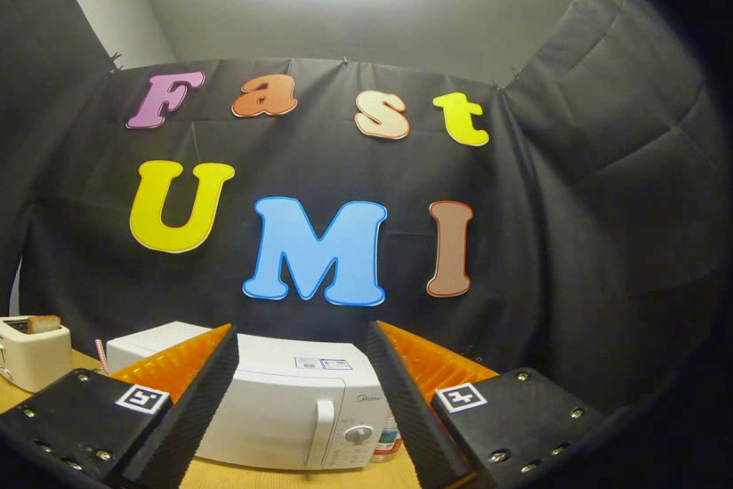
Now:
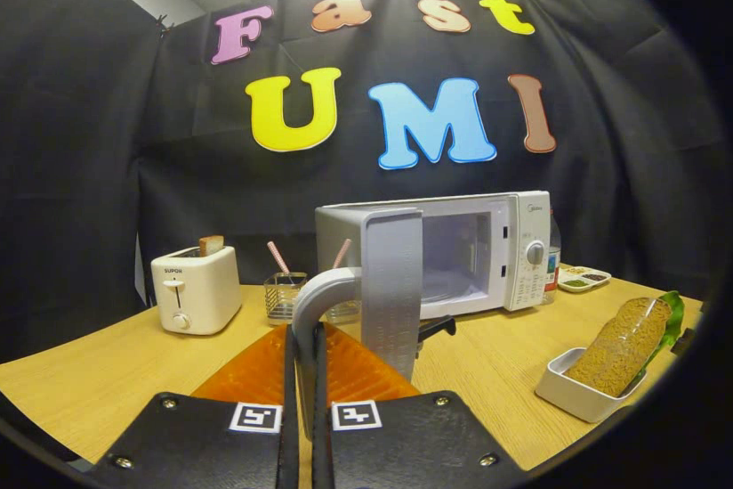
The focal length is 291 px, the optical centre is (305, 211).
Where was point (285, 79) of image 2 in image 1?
[179, 167]
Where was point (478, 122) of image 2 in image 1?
[371, 260]
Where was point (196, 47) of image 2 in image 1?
[122, 102]
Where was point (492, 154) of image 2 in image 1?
[378, 299]
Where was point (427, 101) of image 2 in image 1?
[317, 227]
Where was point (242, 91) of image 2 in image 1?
[136, 168]
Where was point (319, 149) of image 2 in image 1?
[187, 256]
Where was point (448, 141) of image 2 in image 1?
[328, 278]
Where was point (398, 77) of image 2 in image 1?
[298, 189]
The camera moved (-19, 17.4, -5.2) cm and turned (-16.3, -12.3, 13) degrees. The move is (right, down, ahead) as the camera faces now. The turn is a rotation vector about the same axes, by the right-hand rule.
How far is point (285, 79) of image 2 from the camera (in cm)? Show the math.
Match in image 1: (179, 167)
Lens distortion: too large to triangulate
Depth by eye ≈ 85.5 cm
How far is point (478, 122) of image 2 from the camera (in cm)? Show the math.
Match in image 1: (371, 260)
Lens distortion: too large to triangulate
Depth by eye ≈ 70.6 cm
